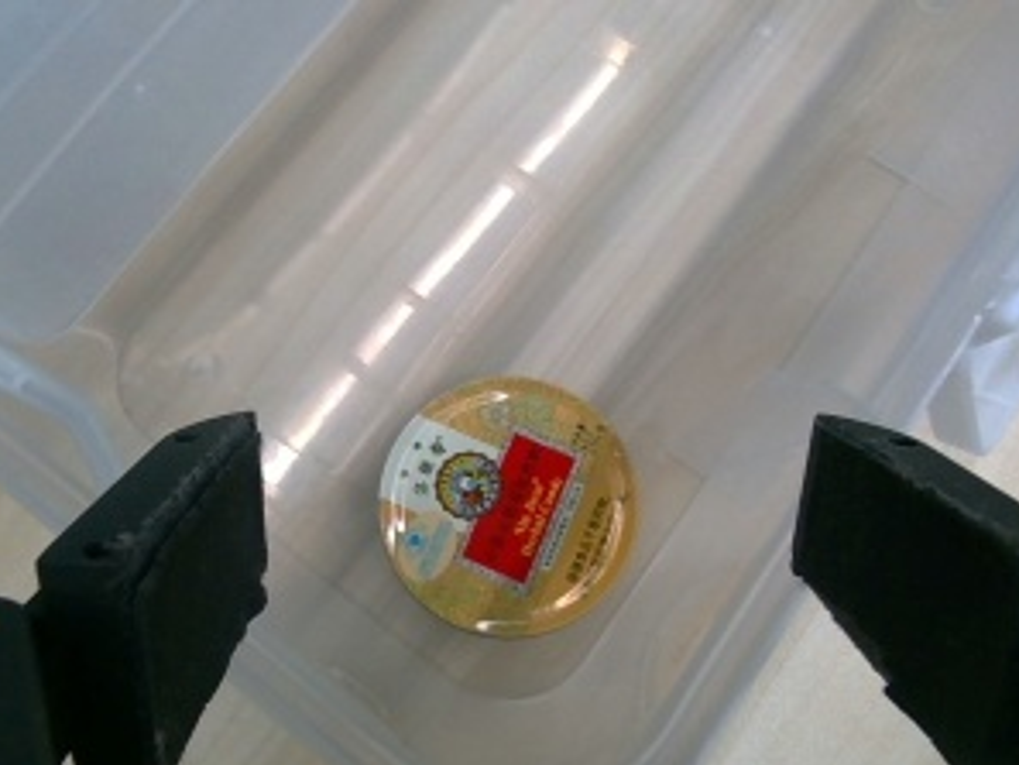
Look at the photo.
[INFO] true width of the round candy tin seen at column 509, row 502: 0.07 metres
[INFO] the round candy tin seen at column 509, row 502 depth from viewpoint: 0.20 metres
